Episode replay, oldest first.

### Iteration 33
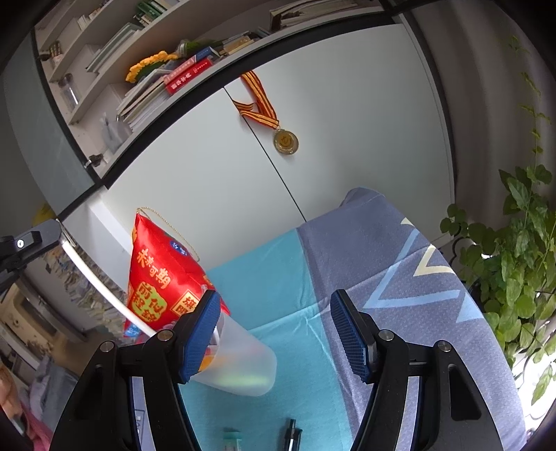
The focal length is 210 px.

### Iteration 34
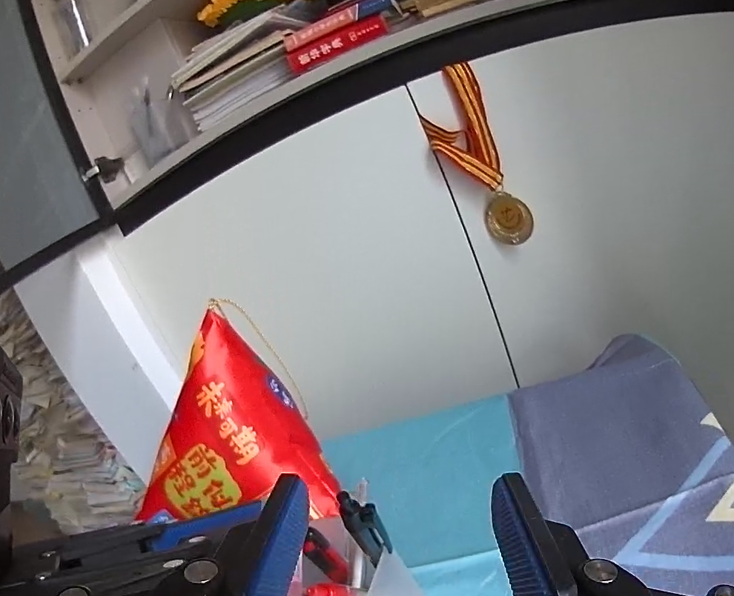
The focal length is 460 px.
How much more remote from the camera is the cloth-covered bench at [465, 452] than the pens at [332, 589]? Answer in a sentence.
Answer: Relative to the pens at [332, 589], the cloth-covered bench at [465, 452] is further back by 20.5 centimeters.
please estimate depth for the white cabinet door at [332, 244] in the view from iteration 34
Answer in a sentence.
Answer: The white cabinet door at [332, 244] in the view from iteration 34 sits 60.6 centimeters from the camera.
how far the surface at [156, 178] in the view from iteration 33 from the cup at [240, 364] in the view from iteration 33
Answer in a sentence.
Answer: A straight line from the surface at [156, 178] in the view from iteration 33 to the cup at [240, 364] in the view from iteration 33 would be 54.6 centimeters long.
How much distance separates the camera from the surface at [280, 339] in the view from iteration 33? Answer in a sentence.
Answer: The estimated depth of the surface at [280, 339] in the view from iteration 33 from the camera is 23.0 centimeters.
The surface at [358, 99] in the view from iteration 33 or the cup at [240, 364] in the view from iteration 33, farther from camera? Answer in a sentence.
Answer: Of the surface at [358, 99] in the view from iteration 33 and the cup at [240, 364] in the view from iteration 33, the more distant from the viewpoint is the surface at [358, 99] in the view from iteration 33.
